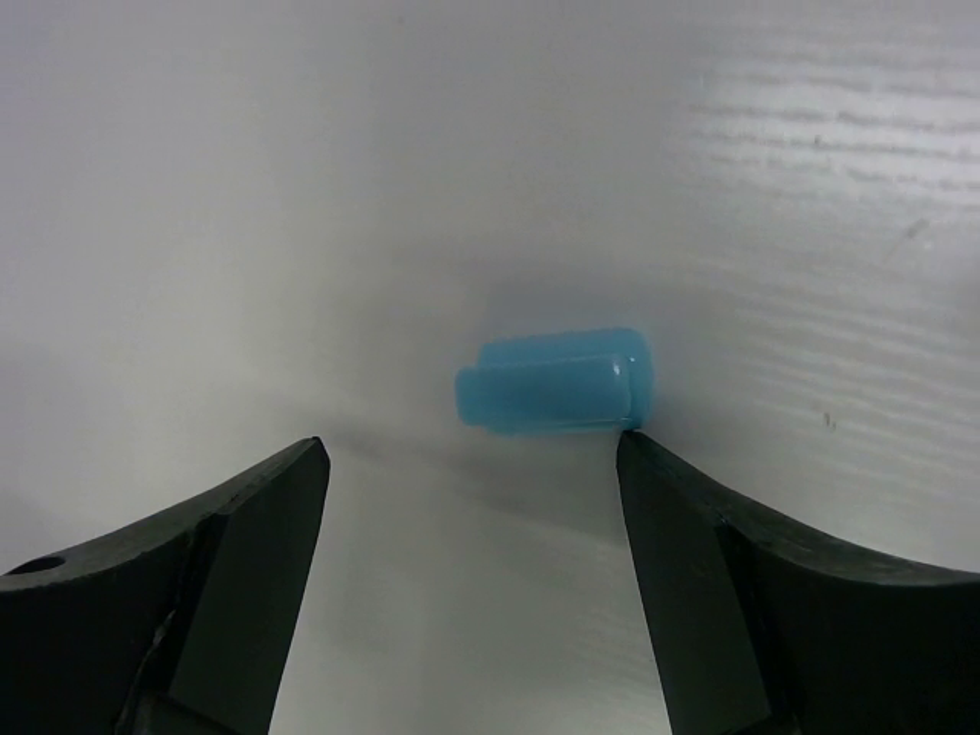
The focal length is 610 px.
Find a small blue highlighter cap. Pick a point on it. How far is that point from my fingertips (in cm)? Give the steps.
Where the fingertips would meet: pixel (471, 450), depth: about 14.9 cm
Small blue highlighter cap: pixel (550, 383), depth: about 13.9 cm
Ahead = object depth - fingertip depth = 13.9 - 14.9 = -1.0 cm
Right of the fingertips: about 1.8 cm
Down from the fingertips: about -1.7 cm
Total distance = sqrt(ahead^2 + right^2 + down^2) = sqrt((-1.0)^2 + 1.8^2 + (-1.7)^2) = 2.7 cm
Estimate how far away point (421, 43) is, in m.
0.15
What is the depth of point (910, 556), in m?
0.14
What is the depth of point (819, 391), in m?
0.14
